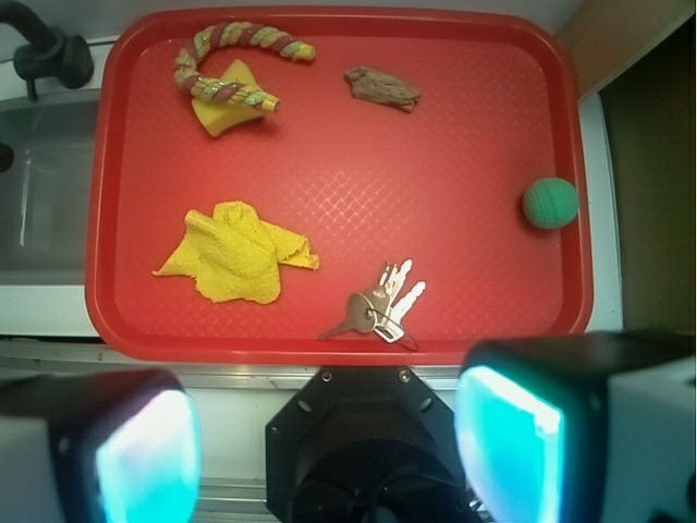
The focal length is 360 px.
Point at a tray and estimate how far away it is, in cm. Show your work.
Pixel: (383, 184)
Edges: (93, 186), (584, 186)
Size in the image = 584 - 93 = 491 px
Actual size ≈ 39.9 cm
Distance = focal length * actual size / size in the image = 360 * 39.9 / 491 = 29.3 cm
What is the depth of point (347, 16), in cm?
29.0
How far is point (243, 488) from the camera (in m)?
0.275
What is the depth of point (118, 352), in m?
0.283
